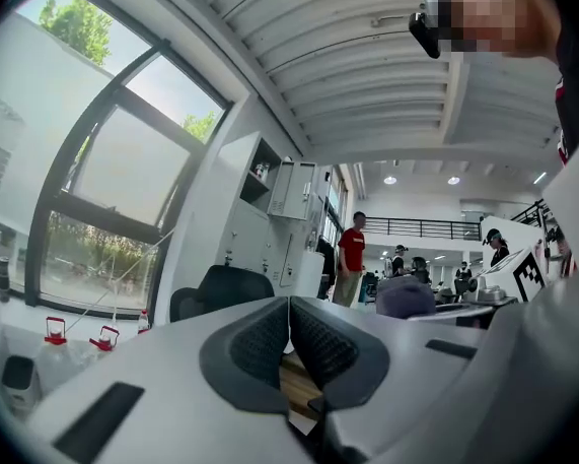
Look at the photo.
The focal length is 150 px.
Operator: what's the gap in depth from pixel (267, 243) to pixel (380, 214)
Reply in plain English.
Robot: Just about 480.1 centimetres.
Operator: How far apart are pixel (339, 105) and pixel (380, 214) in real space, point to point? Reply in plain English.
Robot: It comes to 545.3 centimetres.
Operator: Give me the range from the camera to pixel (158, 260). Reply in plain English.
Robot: It's 99.1 centimetres away.
